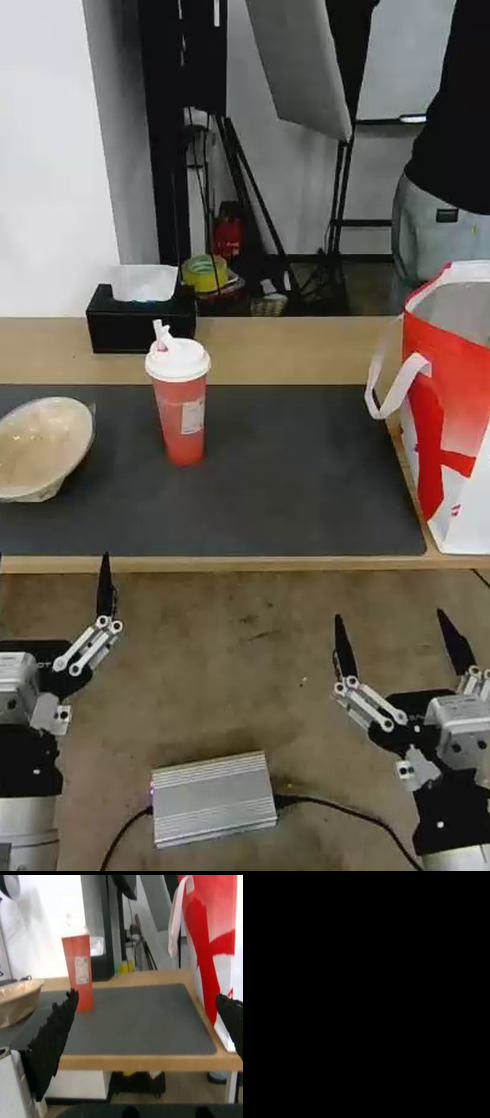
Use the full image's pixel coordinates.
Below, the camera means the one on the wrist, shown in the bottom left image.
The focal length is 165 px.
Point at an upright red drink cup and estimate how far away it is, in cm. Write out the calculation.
Location: (78, 972)
Edge pixels: (68, 973), (90, 969)
Size in pixels = √((90 − 68)² + (973 − 969)²) = 22 px
True size ≈ 6.3 cm
Depth = focal length × true size / size in pixels = 165 × 6.3 / 22 = 47.2 cm
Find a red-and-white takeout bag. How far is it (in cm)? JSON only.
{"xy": [241, 942], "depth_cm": 26.4}
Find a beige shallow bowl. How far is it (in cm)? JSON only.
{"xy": [4, 1001], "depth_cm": 42.0}
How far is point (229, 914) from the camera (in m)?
0.270
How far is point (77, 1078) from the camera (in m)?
1.162
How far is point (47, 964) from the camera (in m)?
1.015
